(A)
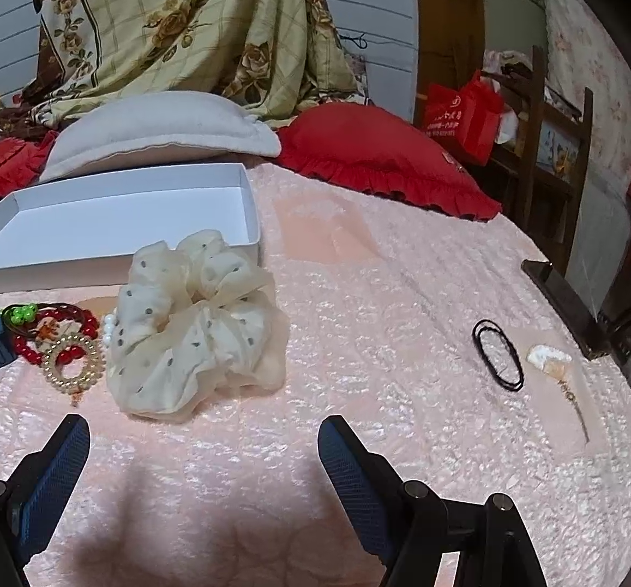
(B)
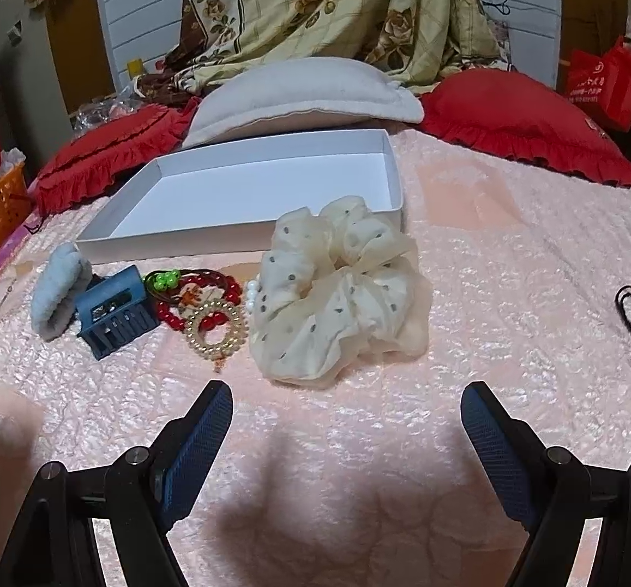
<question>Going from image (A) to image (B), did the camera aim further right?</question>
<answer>No.</answer>
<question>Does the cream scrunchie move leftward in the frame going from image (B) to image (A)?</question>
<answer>Yes.</answer>
